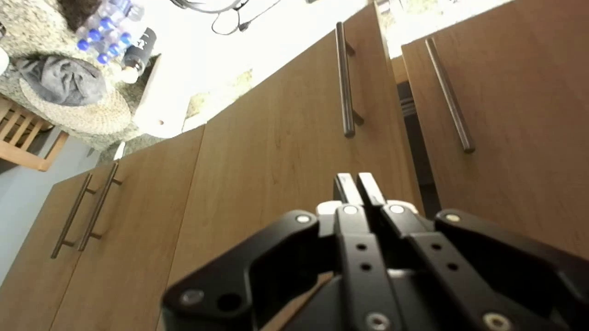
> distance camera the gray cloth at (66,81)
About 115.8cm from the camera.
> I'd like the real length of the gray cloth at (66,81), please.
It measures roughly 27.6cm.
